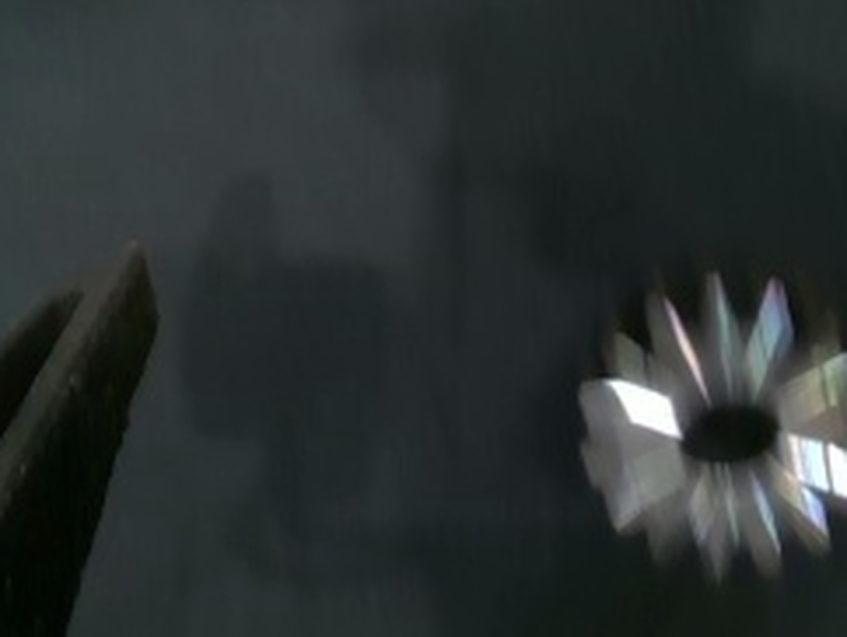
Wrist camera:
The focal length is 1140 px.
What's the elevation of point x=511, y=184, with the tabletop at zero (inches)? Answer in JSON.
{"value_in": 0.0}
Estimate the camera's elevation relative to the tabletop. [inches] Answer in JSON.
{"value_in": 6.9}
